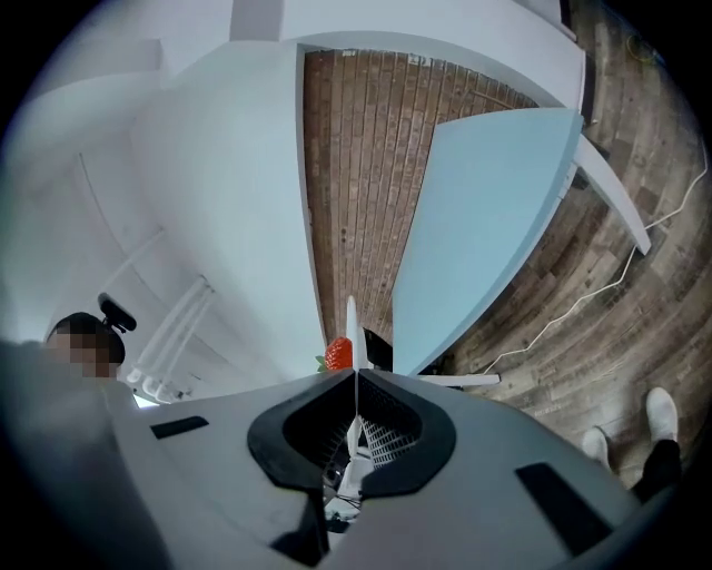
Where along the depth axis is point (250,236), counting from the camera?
106.1 centimeters.
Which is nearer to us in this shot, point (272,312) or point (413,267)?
It's point (413,267).
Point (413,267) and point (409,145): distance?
Best guess: 65.5 centimeters.
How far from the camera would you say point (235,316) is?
Estimated at 193.6 centimeters.
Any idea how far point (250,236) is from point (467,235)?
Around 126.8 centimeters, point to point.
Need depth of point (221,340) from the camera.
Maybe 208.7 centimeters.
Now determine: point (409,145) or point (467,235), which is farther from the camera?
It's point (409,145).
